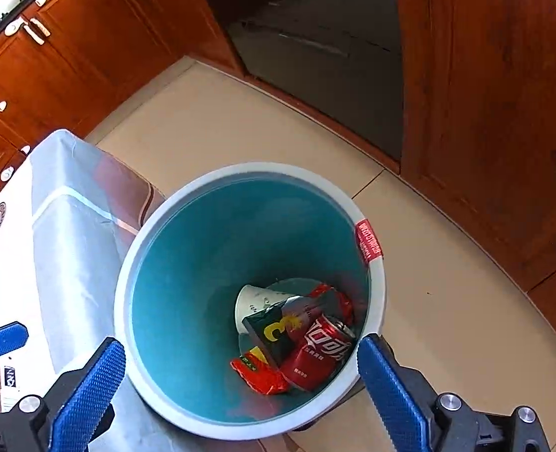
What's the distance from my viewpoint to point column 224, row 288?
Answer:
roughly 0.405 meters
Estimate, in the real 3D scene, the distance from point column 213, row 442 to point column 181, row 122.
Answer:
roughly 1.071 meters
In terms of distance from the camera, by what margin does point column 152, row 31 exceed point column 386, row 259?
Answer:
roughly 0.374 meters
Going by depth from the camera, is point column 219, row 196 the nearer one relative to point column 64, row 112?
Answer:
yes
